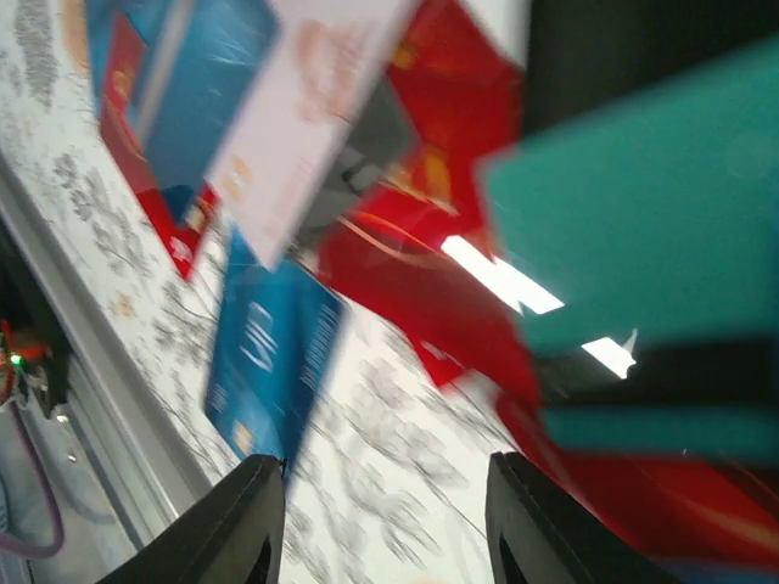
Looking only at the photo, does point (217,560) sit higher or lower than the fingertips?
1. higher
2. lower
2
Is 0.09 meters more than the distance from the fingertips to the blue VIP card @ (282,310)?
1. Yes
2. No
1
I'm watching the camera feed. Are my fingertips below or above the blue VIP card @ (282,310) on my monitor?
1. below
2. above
1
